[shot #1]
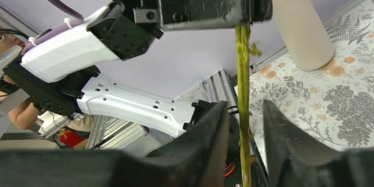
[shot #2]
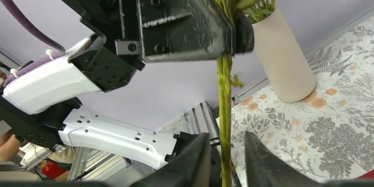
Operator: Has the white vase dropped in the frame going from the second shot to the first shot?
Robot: no
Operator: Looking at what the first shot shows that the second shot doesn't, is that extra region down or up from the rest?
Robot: down
